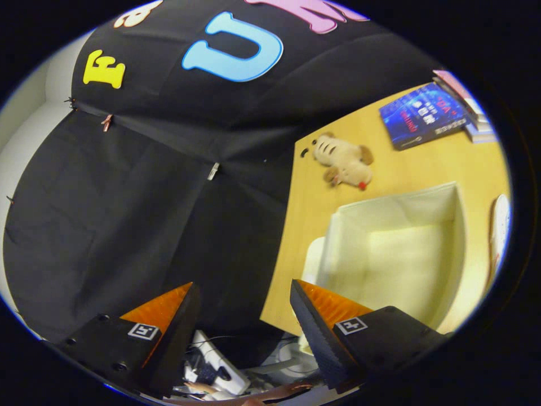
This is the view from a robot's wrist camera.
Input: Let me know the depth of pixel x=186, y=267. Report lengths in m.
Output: 0.727
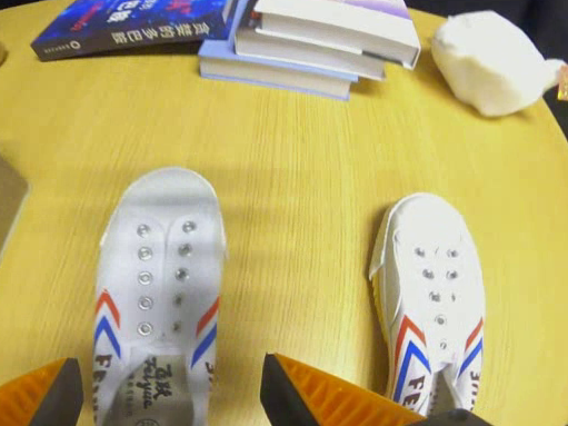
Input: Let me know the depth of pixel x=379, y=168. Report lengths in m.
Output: 0.330
